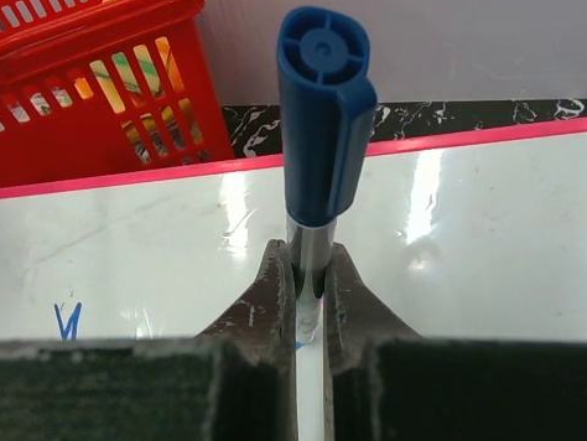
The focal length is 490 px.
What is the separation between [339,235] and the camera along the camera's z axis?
206 millimetres

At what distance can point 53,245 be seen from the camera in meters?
0.254

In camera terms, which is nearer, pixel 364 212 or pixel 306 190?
pixel 306 190

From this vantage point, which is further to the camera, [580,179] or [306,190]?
[580,179]

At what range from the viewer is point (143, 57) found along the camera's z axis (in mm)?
351

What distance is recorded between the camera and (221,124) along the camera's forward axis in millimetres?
393

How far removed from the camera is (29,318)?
0.252m

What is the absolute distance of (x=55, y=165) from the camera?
370 millimetres

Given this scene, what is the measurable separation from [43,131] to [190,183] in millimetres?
178

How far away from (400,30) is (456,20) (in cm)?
5.9

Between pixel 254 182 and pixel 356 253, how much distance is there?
5.8 cm

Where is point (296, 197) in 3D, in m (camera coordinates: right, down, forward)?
(0.001, -0.004, 0.084)

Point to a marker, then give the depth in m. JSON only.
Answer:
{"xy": [323, 79], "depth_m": 0.058}

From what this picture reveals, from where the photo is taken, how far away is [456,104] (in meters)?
0.541

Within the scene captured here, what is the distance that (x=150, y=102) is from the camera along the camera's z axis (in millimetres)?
357

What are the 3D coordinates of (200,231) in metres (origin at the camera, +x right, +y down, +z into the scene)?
(-0.043, 0.005, 0.229)

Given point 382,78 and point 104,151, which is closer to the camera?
point 104,151

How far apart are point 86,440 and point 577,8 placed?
53.0 centimetres
